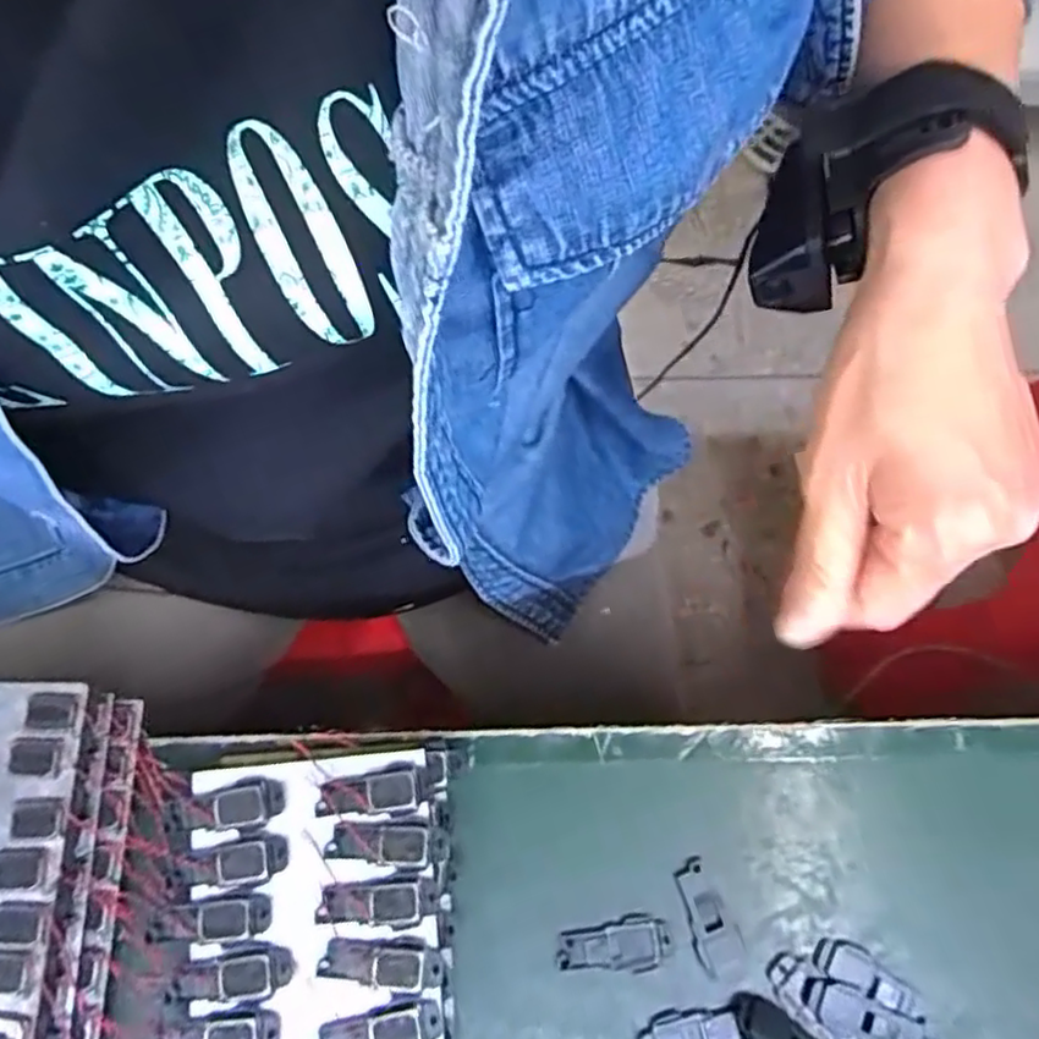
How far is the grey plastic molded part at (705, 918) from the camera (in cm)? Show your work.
Opposite edges: (687, 859), (730, 977)
Real span ≈ 4.5 cm
Apparent span = √((730 - 687)² + (977 - 859)²) = 126 px
Focal length ≈ 790 px
Depth = focal length · real span / apparent span = 790 · 4.5 / 126 = 28.2 cm
